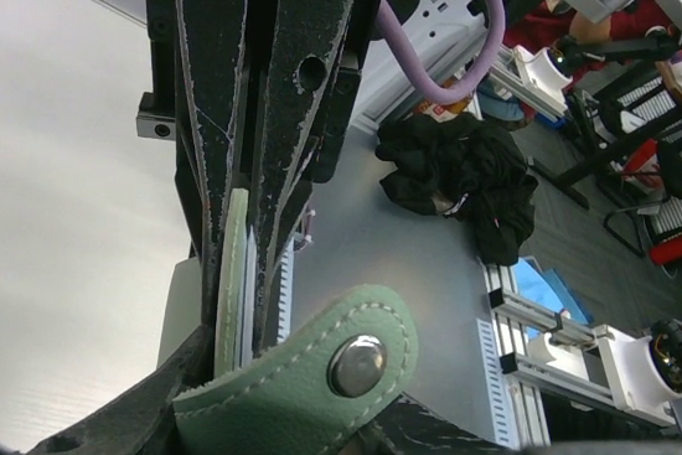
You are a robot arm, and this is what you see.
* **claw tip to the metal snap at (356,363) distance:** 2.5 inches
